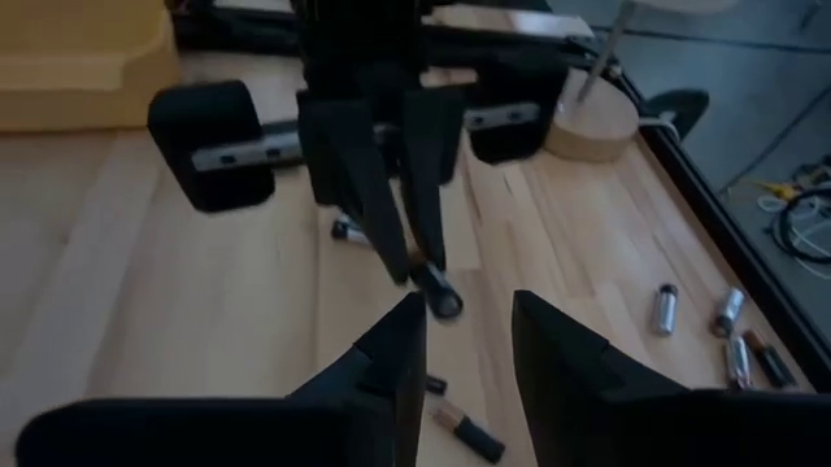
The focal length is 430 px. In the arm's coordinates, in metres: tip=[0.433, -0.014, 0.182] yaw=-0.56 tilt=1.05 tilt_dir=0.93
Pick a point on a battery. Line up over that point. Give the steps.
Battery: at (668, 292)
Going straight down, the gripper lands at: (393, 464)
Error right in the picture: about 0.229 m
Error up in the picture: about 0.135 m
Picture right, in the arm's axes = (cos(yaw), sin(yaw)) = (cos(-0.56), sin(-0.56)) = (0.847, -0.531)
Picture up, in the arm's axes = (-sin(yaw), cos(yaw)) = (0.531, 0.847)
Move = error right * picture right + error up * picture up = 0.229 * (0.847, -0.531) + 0.135 * (0.531, 0.847) = (0.266, -0.007) m
Goal = tip + move = (0.433, -0.014) + (0.266, -0.007) = (0.699, -0.021) m
Length of the move = sqrt(0.266^2 + (-0.007)^2) = 0.266 m
Lined up already (within 0.02 m)? 0.266 >= 0.02, so no
